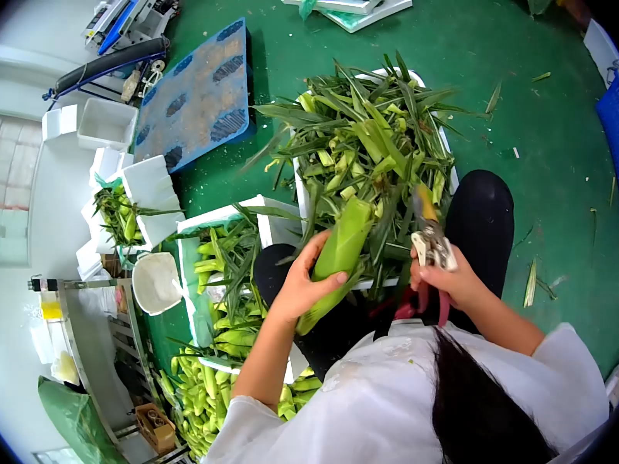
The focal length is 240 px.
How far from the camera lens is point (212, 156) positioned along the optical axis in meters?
1.24

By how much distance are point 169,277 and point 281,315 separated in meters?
1.38

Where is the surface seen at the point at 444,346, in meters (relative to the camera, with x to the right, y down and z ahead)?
(0.143, 0.119, 0.198)

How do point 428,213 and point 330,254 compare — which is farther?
point 330,254

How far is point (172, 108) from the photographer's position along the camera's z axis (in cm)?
125.1

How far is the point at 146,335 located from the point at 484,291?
228.7cm

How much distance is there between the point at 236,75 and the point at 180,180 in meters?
0.77

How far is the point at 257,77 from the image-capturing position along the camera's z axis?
3.665 feet

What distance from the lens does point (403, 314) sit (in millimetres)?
599

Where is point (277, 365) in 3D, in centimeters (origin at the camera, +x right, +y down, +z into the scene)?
(-5.3, 23.2, 36.5)

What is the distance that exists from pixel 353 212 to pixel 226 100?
42.69 inches

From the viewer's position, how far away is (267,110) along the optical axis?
649 mm

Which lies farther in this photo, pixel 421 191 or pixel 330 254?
pixel 330 254

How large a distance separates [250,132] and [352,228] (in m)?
1.03

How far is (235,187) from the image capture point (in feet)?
3.81

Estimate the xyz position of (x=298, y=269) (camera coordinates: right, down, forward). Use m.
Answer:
(-0.016, 0.057, 0.361)

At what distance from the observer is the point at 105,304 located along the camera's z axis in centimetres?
142.0

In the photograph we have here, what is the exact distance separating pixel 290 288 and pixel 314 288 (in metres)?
0.04

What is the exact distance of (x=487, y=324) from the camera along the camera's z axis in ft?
0.85

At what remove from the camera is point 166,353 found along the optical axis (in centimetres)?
146.6
